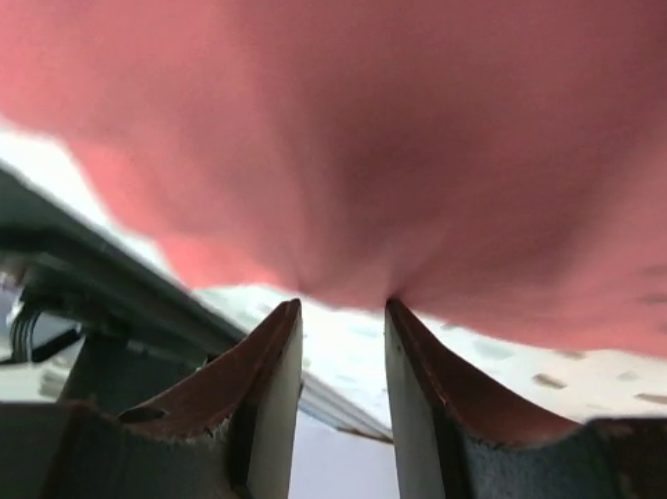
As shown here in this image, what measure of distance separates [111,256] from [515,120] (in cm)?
15.2

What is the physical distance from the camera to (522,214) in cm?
9.7

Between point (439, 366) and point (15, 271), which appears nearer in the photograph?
point (439, 366)

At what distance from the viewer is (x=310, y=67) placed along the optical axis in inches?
3.11

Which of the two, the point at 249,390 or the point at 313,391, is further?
the point at 313,391

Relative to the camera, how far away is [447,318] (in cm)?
15.2

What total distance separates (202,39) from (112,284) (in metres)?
0.14

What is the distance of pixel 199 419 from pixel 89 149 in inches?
3.03

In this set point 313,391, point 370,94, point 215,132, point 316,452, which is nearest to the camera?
point 370,94

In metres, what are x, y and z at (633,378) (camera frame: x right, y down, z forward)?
(0.087, 0.038, 0.156)

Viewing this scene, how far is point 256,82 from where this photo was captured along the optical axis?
0.09m

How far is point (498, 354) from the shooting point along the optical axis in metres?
0.17

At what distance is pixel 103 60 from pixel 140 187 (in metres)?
0.04

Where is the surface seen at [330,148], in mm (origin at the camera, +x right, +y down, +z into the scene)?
(-1, -18, 96)

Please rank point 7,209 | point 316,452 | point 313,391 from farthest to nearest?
point 316,452 → point 313,391 → point 7,209

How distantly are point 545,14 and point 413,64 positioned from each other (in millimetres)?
18

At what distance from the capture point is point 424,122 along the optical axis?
0.08 meters

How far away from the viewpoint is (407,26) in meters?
0.07

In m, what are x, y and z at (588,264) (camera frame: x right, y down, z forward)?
(0.050, 0.003, 0.105)

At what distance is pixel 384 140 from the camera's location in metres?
0.09

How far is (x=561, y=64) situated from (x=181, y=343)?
8.19 inches

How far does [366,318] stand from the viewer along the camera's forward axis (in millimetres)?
177
